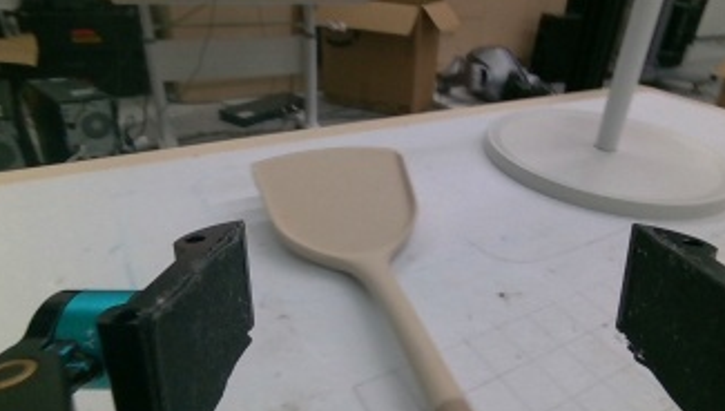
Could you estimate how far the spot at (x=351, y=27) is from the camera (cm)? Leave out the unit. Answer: 222.6
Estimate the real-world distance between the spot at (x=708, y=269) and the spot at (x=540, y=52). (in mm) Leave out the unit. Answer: 3324
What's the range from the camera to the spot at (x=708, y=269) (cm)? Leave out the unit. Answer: 7.6
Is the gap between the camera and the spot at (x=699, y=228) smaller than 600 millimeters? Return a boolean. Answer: True
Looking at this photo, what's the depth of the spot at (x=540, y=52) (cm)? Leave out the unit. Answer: 306.2
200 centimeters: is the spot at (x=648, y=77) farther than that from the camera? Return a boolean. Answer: True
